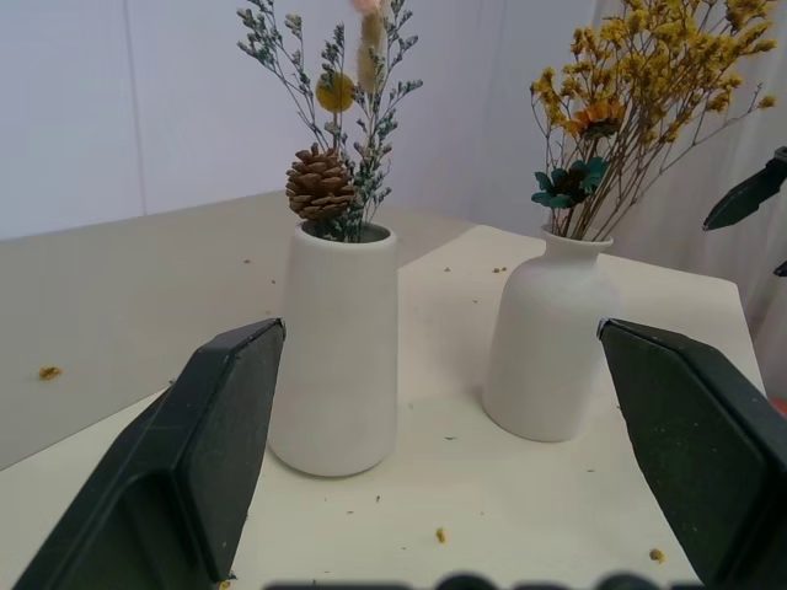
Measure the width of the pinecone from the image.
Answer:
32 mm
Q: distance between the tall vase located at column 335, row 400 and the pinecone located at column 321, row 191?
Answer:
108 mm
